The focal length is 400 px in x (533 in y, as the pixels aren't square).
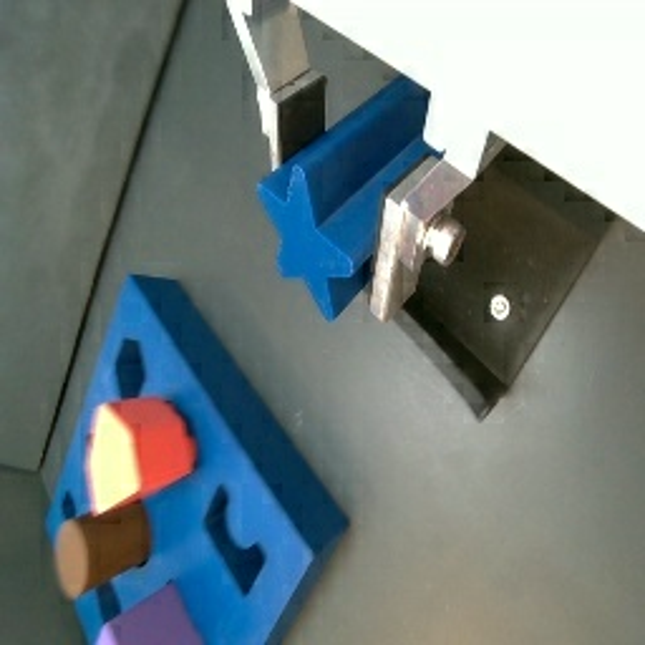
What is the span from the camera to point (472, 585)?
0.231 meters

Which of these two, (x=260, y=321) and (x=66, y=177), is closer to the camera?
(x=260, y=321)

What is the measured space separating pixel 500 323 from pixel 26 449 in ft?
1.781

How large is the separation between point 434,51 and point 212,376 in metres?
0.253

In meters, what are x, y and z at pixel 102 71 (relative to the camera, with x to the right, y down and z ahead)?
(-0.201, -0.180, 0.368)

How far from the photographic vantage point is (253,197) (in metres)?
0.322

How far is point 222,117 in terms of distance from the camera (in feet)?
1.122

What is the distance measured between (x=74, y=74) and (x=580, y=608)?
49.0 centimetres

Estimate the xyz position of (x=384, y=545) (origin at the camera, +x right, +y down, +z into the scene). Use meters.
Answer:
(0.046, 0.109, 0.260)

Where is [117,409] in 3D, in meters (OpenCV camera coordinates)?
(-0.129, 0.041, 0.256)

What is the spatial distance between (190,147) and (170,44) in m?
0.087

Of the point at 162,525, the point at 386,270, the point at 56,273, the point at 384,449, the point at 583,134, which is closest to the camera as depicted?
the point at 583,134

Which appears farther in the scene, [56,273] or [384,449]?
[56,273]

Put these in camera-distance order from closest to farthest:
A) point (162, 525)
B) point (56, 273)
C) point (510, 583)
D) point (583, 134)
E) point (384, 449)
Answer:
1. point (583, 134)
2. point (510, 583)
3. point (384, 449)
4. point (162, 525)
5. point (56, 273)

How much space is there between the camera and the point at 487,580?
0.226 m

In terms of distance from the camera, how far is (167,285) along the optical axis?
1.160 ft

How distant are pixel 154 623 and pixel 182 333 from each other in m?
0.155

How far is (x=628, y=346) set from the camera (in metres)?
0.194

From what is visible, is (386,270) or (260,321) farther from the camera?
(260,321)

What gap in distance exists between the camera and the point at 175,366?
0.969 feet

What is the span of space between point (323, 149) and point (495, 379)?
0.465 feet

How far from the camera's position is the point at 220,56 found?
0.345 metres

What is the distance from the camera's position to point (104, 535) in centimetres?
27.8
